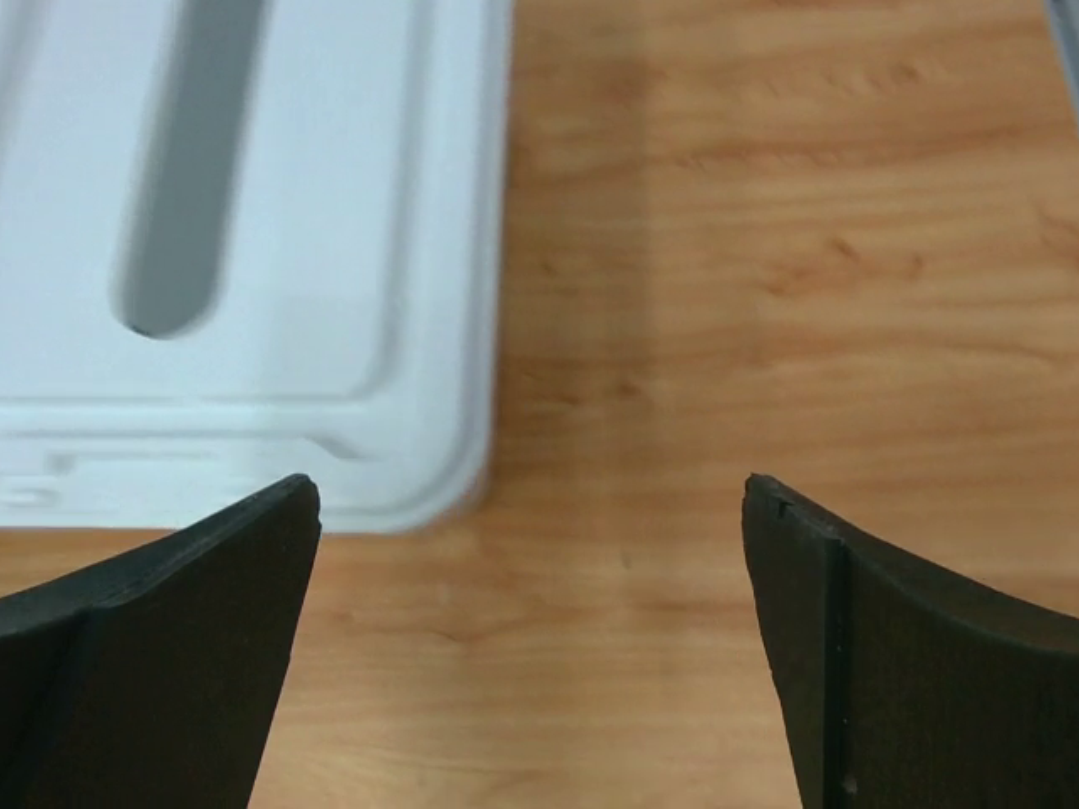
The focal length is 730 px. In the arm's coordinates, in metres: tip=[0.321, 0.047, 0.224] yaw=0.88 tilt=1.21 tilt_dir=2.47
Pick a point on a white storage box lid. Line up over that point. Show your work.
White storage box lid: pixel (189, 324)
Going straight down, the gripper lands at: (578, 591)
Gap right in the picture ≈ -0.120 m
Gap up in the picture ≈ 0.072 m
Picture right, in the arm's axes = (cos(yaw), sin(yaw)) = (cos(0.88), sin(0.88)) = (0.637, 0.771)
Picture up, in the arm's axes = (-sin(yaw), cos(yaw)) = (-0.771, 0.637)
Move = gap right · picture right + gap up · picture up = -0.120 · (0.637, 0.771) + 0.072 · (-0.771, 0.637) = (-0.132, -0.047) m
Target = tip + move = (0.321, 0.047) + (-0.132, -0.047) = (0.189, 0.000) m
Length of the move = √((-0.132)² + (-0.047)²) = 0.140 m
Lined up before the move (within 0.02 m)? 0.140 ≥ 0.02, so no
